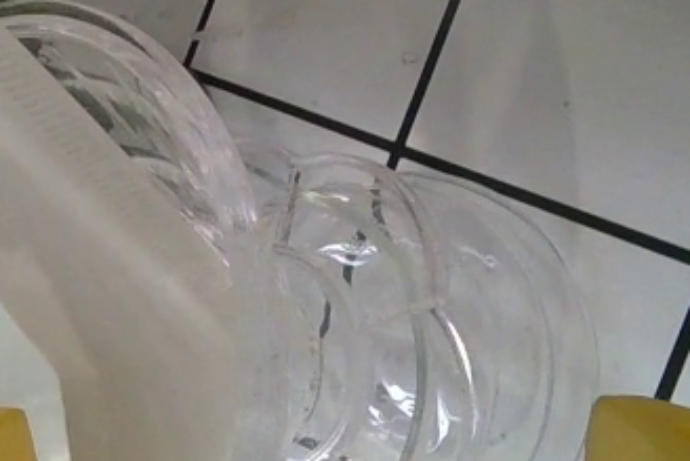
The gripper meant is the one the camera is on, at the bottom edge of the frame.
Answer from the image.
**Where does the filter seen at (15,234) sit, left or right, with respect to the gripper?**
left

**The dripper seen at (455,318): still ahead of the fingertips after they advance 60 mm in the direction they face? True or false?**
true

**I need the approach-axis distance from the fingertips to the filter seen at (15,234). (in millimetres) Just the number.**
20

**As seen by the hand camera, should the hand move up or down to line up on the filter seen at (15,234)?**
up

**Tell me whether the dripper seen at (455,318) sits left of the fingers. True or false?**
false

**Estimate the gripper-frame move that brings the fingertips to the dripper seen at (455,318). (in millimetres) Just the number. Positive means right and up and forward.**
[48, -89, 134]

